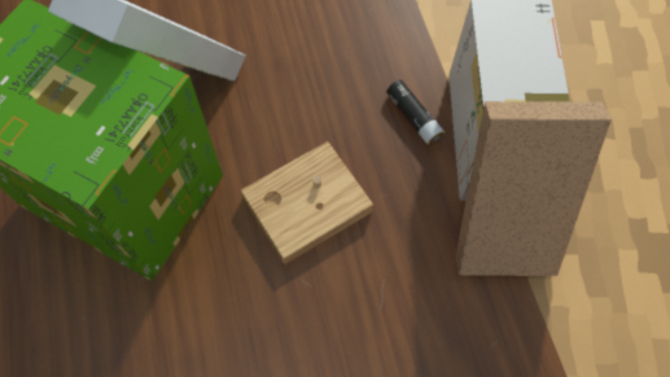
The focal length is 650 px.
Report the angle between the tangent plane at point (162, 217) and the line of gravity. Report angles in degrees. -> 0
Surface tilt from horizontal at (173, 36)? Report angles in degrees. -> 90
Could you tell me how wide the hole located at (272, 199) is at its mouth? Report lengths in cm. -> 1.2
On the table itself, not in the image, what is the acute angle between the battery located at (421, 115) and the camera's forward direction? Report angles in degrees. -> 34
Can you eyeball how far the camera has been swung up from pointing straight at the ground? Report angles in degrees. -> 24
